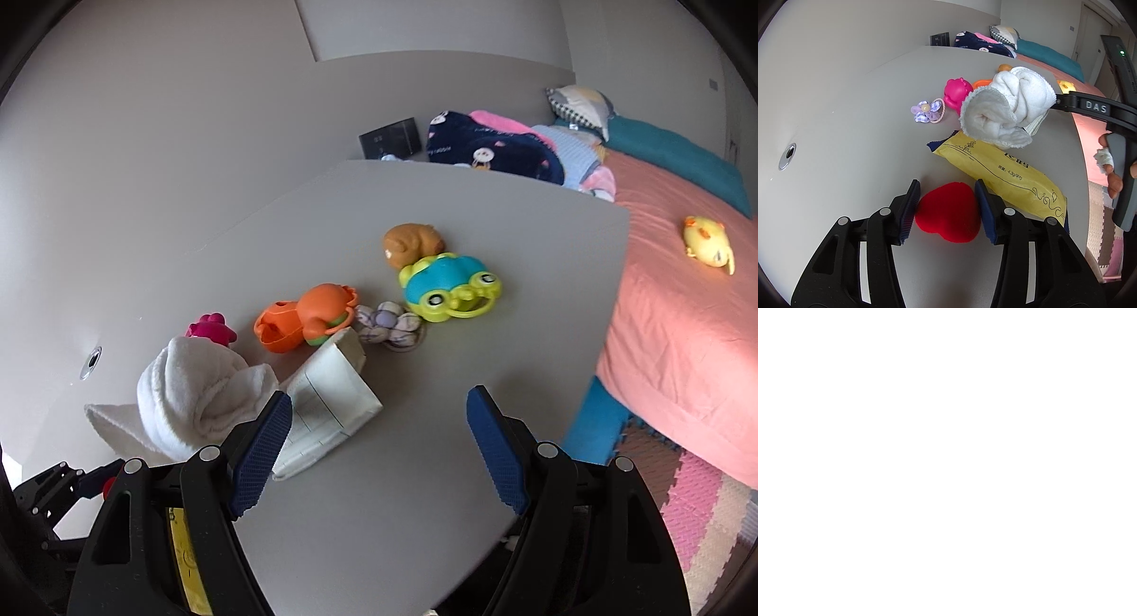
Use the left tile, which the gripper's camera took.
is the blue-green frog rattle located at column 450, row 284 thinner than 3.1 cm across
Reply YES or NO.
NO
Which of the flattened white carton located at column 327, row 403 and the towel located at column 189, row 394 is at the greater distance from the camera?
flattened white carton
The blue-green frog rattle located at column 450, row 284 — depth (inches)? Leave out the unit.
6.3
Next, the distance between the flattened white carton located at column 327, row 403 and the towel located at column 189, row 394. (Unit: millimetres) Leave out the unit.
59
